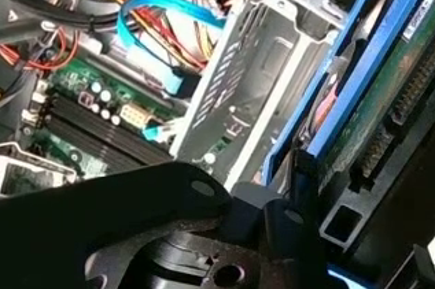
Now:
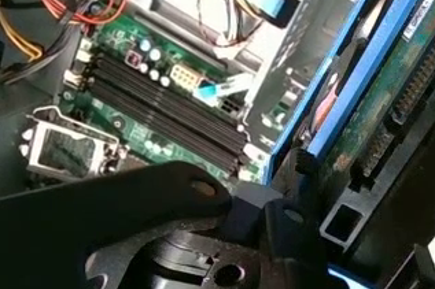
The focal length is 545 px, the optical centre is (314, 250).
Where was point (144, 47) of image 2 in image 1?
[96, 88]
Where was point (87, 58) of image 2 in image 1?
[42, 99]
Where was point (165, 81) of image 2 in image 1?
[115, 120]
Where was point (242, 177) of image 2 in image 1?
hidden
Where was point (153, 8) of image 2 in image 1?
[103, 52]
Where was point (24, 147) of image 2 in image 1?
out of view
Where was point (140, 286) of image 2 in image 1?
on the gripper
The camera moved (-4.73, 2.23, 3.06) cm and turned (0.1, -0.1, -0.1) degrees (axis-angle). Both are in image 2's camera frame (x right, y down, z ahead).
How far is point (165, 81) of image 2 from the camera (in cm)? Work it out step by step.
In image 1: (115, 120)
Lens distortion: small
With the camera's turn undone = (115, 120) rotated by (-0.1, 0.1, 0.1) degrees = (116, 121)
Parallax in x = 116 - 165 = -49 px
Pixels from centre = 116 - 314 = -198 px
Depth = (focal length · move right - pixels from centre · move ahead) / parallax = (545 · (-4.73) - (-198) · 3.06) / (-49) = (-2577.85 - (-605.88)) / (-49) = -1971.97 / (-49) = 40.2 cm
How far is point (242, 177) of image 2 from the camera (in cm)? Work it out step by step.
In image 1: hidden, so can't triangulate
Depth by eye ≈ 43.8 cm
